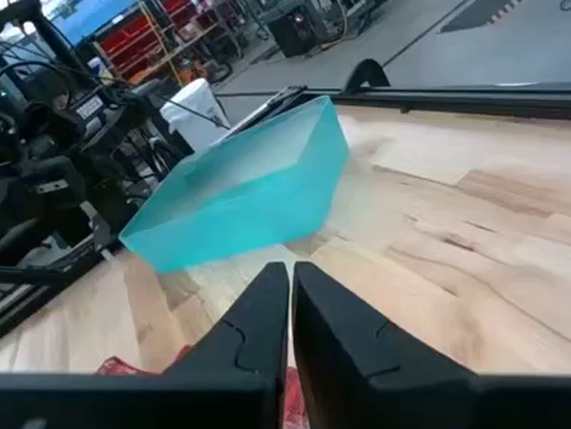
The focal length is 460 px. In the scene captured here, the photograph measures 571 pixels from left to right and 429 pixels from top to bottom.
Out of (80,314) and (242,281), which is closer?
(242,281)

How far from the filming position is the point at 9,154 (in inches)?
20.88

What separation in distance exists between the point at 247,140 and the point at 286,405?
411mm

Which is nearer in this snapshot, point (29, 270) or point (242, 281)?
point (242, 281)

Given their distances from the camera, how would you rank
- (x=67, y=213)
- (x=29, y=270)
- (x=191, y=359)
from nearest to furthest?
(x=191, y=359)
(x=29, y=270)
(x=67, y=213)

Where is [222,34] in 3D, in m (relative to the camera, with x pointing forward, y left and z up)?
(5.571, 0.774, 2.191)

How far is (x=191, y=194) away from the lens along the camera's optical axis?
641mm

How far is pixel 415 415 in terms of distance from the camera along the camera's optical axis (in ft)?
0.157

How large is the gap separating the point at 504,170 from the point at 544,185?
42 mm

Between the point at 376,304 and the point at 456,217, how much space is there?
3.75 inches

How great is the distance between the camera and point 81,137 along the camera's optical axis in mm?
676

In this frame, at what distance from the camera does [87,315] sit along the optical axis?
58.2cm

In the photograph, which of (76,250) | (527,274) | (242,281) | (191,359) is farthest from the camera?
(76,250)

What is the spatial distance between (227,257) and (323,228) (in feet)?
0.400

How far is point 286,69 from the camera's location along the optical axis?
16.980 feet

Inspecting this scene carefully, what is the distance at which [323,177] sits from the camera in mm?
473

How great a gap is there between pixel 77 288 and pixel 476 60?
2.872 metres

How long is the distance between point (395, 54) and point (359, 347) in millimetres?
4064

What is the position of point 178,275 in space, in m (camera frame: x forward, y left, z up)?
(0.538, 0.126, -0.072)

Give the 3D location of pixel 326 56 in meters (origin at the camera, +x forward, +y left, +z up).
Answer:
(4.902, -0.423, 1.665)

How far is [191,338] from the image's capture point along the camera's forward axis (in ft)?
1.381

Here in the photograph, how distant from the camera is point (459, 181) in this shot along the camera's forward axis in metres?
0.403

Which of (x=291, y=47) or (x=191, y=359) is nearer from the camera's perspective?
(x=191, y=359)
